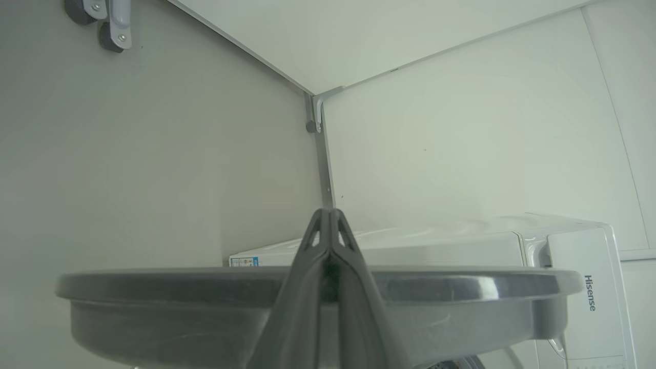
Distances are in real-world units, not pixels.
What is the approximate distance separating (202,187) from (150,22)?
497mm

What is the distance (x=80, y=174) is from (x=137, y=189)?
10.7 cm

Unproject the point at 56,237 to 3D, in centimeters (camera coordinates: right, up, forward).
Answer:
(-49.0, -10.5, 42.3)

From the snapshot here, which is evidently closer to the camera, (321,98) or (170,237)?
(170,237)

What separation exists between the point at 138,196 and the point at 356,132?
33.04 inches

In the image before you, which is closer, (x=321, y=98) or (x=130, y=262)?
(x=130, y=262)

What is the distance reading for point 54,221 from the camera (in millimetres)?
425

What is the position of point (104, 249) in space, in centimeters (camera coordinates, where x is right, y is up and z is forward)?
(-44.8, -14.3, 48.2)

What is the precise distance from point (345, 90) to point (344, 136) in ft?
0.704

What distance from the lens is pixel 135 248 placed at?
0.529 metres

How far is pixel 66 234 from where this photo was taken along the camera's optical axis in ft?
1.433

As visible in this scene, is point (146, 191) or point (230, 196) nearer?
point (146, 191)

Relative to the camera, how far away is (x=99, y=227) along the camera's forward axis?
1.588ft

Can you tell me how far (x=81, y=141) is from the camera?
489 mm

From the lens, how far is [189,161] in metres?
0.694

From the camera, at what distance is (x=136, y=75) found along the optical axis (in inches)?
24.45

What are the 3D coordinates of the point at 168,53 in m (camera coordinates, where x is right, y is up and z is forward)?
(-0.467, 0.368, 0.714)

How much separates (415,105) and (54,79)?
1.072 meters

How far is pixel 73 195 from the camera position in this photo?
0.459 m

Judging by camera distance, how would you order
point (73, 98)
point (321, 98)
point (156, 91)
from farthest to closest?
point (321, 98) > point (156, 91) > point (73, 98)

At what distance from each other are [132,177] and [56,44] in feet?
1.027

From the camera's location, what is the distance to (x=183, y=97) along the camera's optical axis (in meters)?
0.724

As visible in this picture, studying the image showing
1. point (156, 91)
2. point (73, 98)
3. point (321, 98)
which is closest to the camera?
point (73, 98)
